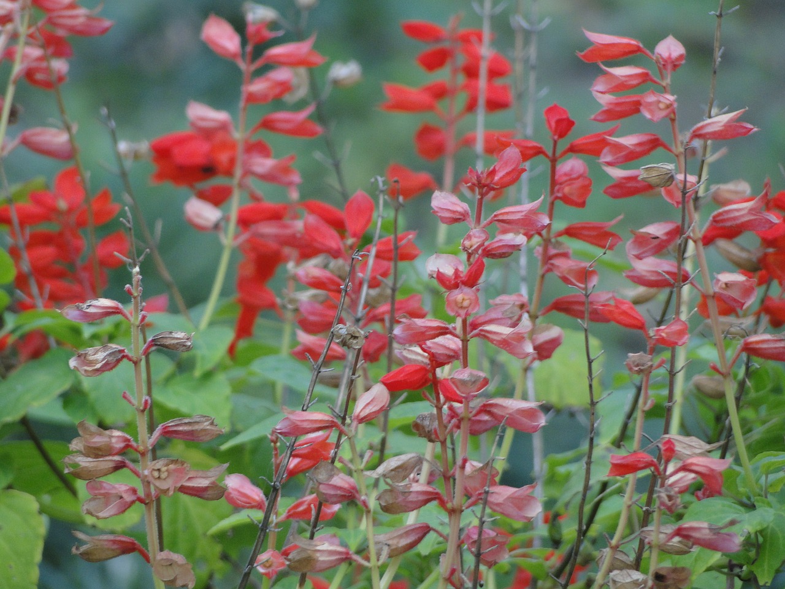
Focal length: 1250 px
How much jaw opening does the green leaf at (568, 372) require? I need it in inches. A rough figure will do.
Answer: Maybe 1 inch.
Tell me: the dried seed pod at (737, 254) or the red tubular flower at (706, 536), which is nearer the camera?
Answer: The nearer one is the red tubular flower.
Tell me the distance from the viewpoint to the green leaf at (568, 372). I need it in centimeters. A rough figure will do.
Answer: Its depth is about 49 centimeters.
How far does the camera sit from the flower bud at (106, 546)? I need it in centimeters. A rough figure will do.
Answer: About 31 centimeters.
